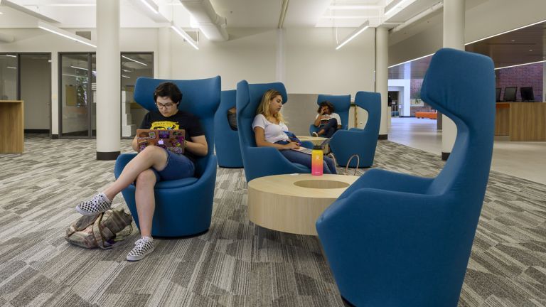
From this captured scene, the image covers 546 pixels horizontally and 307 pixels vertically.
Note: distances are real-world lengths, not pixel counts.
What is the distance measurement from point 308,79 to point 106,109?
6.92m

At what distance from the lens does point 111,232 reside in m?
2.99

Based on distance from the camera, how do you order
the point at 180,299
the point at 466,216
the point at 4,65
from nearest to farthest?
the point at 466,216 < the point at 180,299 < the point at 4,65

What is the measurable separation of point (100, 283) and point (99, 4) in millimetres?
7201

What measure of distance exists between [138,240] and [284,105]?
34.9 ft

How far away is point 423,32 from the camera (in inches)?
581

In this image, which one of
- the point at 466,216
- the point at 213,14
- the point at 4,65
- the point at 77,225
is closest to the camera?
the point at 466,216

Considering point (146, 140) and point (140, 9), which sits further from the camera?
point (140, 9)

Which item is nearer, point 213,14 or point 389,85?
point 213,14

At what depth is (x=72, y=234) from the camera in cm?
302

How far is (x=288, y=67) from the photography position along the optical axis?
1358 cm

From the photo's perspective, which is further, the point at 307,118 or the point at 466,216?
the point at 307,118

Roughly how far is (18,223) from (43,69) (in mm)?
15337

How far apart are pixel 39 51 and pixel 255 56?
6690 millimetres

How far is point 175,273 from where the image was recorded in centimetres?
252

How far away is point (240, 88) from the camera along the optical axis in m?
4.47

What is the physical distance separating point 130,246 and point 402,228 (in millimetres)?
2017

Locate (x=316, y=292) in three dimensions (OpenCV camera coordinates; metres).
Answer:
(0.22, 0.71, 2.26)

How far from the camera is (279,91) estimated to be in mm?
4902

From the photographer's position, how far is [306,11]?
1120 cm

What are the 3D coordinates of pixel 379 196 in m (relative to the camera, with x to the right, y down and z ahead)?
(0.40, 0.16, 1.68)

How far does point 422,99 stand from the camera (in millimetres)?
1580

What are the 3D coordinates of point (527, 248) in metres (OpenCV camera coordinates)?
(1.74, 0.65, 3.03)
